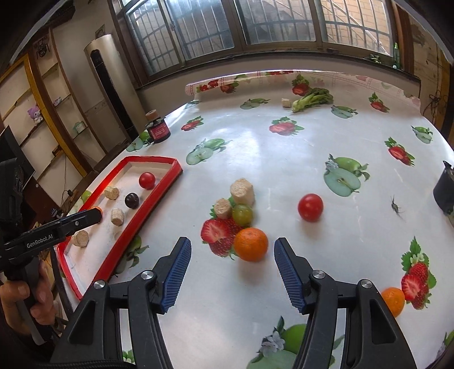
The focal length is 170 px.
(1) Should a rope on the tomato at pixel [311, 204] be pulled leftwards to centre it in the frame?
(A) yes
(B) no
Solution: (A) yes
(2) With x set to the tan chunk at pixel [241, 190]'s center column, would img[:, :x] contain the tomato at pixel [311, 204]'s center?
(A) yes
(B) no
Solution: (B) no
(3) Scanning the image column by column from right to left, which do you reach first, the orange at pixel [251, 241] or the dark round fruit at pixel [131, 200]?
(A) the orange
(B) the dark round fruit
Solution: (A) the orange
(4) Would the lens need a shorter focus distance for the dark round fruit at pixel [131, 200] than for the tomato at pixel [311, 204]?
(A) yes
(B) no
Solution: (B) no
